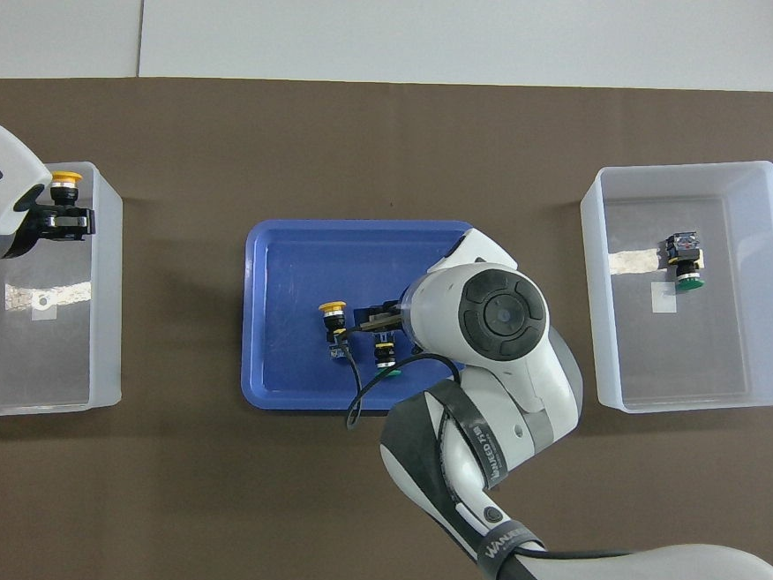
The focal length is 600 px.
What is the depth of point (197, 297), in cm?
88.3
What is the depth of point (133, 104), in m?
0.924
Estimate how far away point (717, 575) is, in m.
0.371
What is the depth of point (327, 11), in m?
0.956
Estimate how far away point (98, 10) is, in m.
0.947
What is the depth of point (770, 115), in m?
0.929
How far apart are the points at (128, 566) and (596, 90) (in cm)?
96.9
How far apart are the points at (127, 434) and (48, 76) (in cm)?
56.3
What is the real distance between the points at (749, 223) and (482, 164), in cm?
39.6
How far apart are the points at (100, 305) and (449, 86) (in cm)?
59.8
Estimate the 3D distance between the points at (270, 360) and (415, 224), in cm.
28.7
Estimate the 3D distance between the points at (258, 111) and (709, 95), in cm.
69.5
